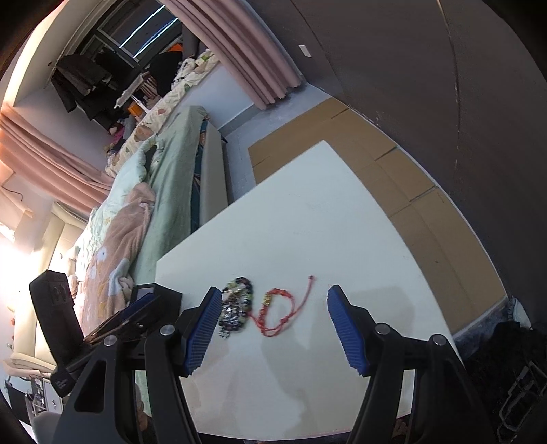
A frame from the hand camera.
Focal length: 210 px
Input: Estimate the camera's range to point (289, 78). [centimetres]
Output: About 128.7 cm.
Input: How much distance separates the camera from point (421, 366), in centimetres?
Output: About 5.5 cm.
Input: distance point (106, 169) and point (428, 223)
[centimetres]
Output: About 251.7 cm.
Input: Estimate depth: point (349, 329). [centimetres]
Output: About 8.0 cm.
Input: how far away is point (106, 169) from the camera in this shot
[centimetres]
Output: About 157.0 cm.
